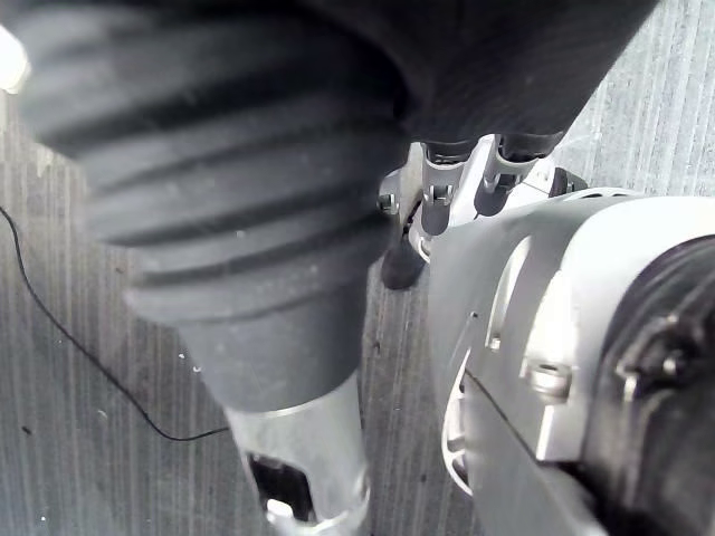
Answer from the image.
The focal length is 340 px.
depth from camera for the floor located at <56, 424>
(Unit: centimeters)
Answer:
77.4 centimeters
Quick one: depth of point <560, 289> (centimeters)?
Answer:
10.4 centimeters
Could you estimate how far point <543, 467> is from the camera (centimeters)?
Answer:
9.4 centimeters
What's the depth of point <267, 490> in this frame (centimeters)?
Answer:
7.0 centimeters
Compared with point <655, 132>, is point <657, 379> farther from the camera?
Answer:
No
